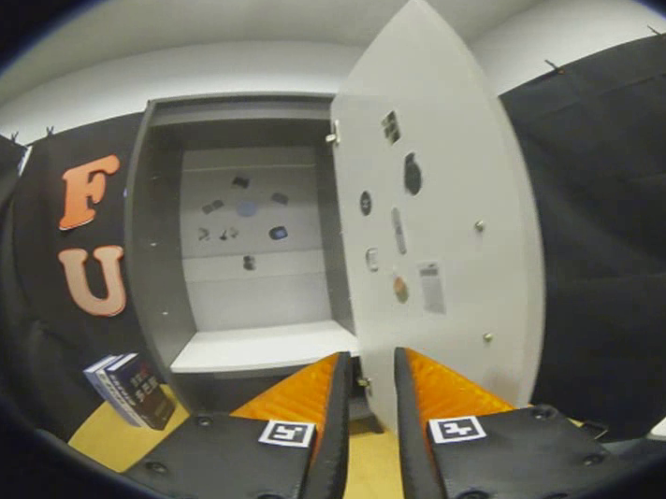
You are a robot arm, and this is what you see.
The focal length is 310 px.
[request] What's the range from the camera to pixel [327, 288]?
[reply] Around 78.2 cm.
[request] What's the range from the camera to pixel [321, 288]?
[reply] Around 78.5 cm.
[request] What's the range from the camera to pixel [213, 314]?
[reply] Around 69.8 cm.
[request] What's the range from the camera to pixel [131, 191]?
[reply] Around 42.4 cm.
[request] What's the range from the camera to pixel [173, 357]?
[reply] Around 46.9 cm.
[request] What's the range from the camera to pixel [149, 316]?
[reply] Around 42.6 cm.
